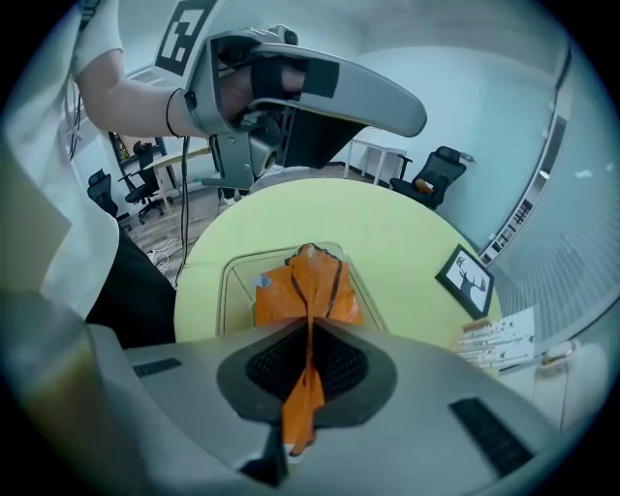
distance from camera to pixel (197, 143) in feet? A rough figure will do. Answer in JSON.
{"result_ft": 5}

How far off is pixel (383, 158) from whoever took this picture in feet? A rough figure will do. Answer in JSON.
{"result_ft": 6}

For the log: distance between pixel (341, 170) and pixel (383, 158) in feet? A rough figure will do. Answer in JSON.
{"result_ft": 4}

What's the 3D distance pixel (239, 206) to pixel (197, 143) in feet? A rough figure will do. Answer in JSON.
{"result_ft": 7}

Report the depth value at pixel (341, 170). (in feet) A rough figure will do. Answer in JSON.
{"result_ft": 10}

How far from the camera would you say pixel (208, 200) is in feet? A rough figure will do. Answer in JSON.
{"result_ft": 6}

Can you tell me whether pixel (358, 199) or pixel (195, 296) is closer to the camera? Answer in JSON.
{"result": "pixel (195, 296)"}

Is pixel (239, 206) nearer than 0.8 feet to the camera or not? Answer in JSON.
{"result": false}

